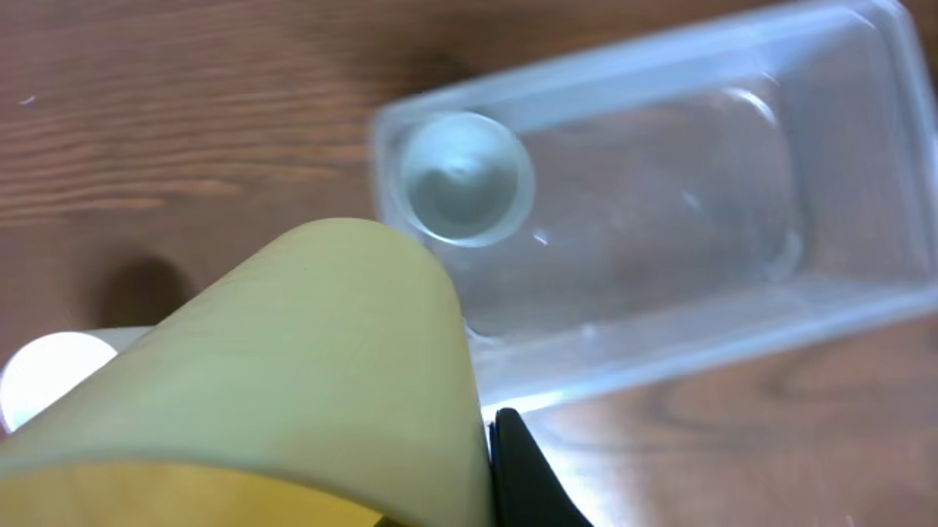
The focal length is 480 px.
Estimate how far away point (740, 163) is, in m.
0.373
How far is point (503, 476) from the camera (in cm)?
6.6
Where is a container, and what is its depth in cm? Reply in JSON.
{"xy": [721, 242], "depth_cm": 37.4}
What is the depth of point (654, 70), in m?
0.368
